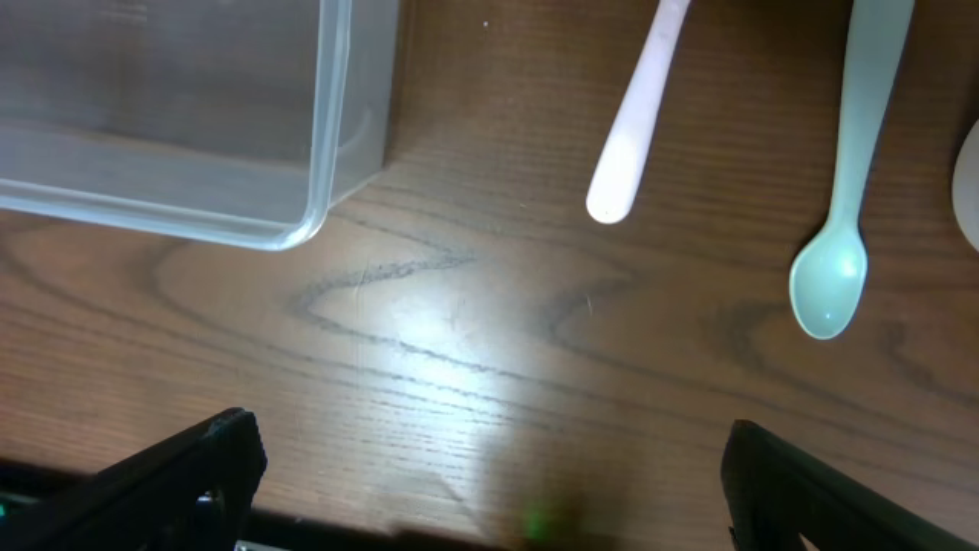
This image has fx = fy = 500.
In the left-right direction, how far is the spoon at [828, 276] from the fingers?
right 0.162 meters
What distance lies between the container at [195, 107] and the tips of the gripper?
0.248 meters
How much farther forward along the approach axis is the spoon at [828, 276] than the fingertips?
0.141 meters
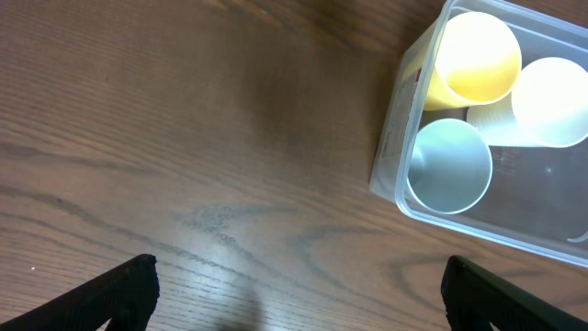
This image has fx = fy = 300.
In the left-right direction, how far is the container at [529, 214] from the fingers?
right 0.269 meters
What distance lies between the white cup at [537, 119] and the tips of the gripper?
0.267 meters
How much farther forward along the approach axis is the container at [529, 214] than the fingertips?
0.211 meters
